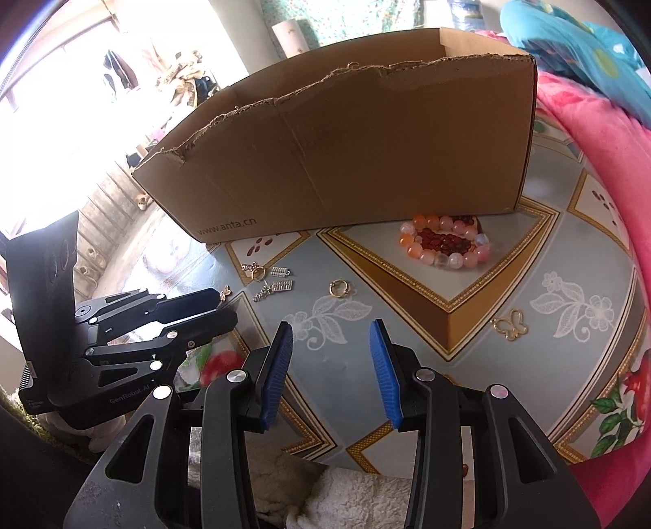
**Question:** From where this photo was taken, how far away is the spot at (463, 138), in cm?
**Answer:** 10.8 centimetres

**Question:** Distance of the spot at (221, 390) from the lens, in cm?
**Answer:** 6.8 centimetres

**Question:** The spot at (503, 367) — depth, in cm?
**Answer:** 10.1 centimetres

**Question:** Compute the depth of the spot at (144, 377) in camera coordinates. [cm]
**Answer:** 8.7 centimetres

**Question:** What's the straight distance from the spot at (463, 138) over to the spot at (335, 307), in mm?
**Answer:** 126 millimetres

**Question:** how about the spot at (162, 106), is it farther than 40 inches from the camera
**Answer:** Yep

